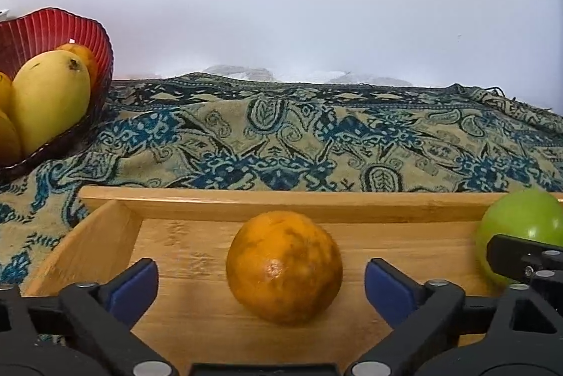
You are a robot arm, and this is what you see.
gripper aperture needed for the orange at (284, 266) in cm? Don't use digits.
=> Five centimetres.
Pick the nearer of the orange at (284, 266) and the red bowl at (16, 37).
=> The orange.
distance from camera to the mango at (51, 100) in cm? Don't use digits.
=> Twenty-seven centimetres.
